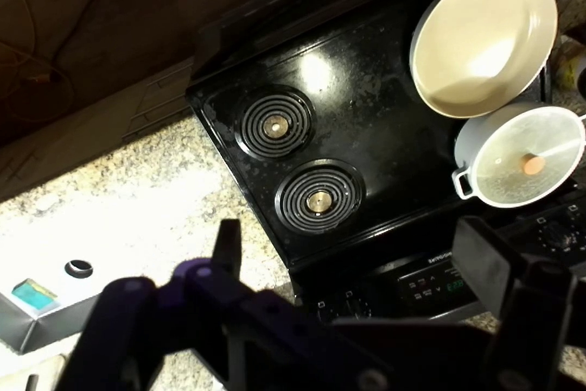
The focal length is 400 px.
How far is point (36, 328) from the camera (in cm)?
136.1
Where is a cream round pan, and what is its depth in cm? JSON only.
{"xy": [469, 65], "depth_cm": 85.2}
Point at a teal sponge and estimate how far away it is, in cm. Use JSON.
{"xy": [36, 294], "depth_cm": 130.4}
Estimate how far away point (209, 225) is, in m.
1.075
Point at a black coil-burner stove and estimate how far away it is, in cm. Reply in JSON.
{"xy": [371, 108], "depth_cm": 87.3}
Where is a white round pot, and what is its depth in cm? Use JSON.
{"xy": [502, 168], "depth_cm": 92.8}
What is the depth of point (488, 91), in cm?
87.2
